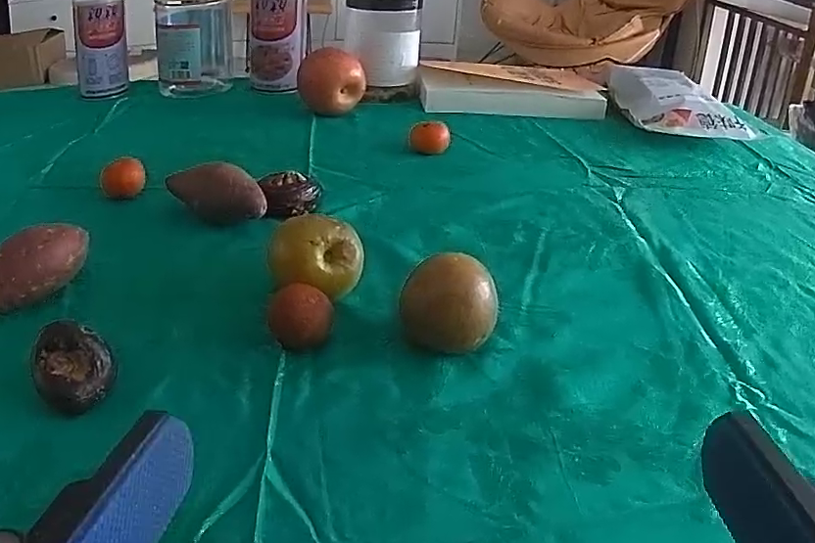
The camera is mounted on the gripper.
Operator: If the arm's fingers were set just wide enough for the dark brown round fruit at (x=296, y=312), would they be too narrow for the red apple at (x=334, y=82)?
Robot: yes
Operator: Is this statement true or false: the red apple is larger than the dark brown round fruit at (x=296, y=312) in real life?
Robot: true
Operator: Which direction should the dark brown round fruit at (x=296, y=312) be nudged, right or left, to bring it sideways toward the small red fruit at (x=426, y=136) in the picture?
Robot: right
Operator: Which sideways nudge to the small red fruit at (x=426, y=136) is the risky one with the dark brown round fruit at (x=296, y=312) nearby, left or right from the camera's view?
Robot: left
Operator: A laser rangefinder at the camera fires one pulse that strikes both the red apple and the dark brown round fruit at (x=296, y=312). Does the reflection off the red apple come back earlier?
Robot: no
